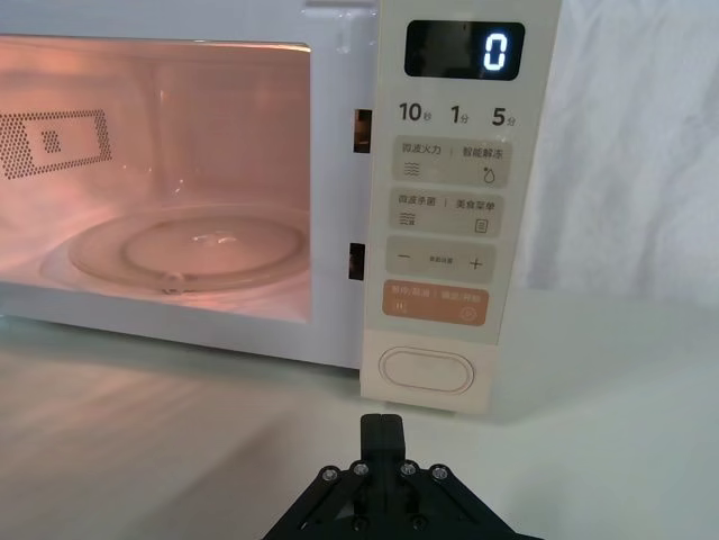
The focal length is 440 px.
The panel display near (463, 51) lies at a distance from the cream pill-shaped button near (426, 369) of about 17.3 centimeters.
The longest side of the cream pill-shaped button is approximately 5.8 centimeters.
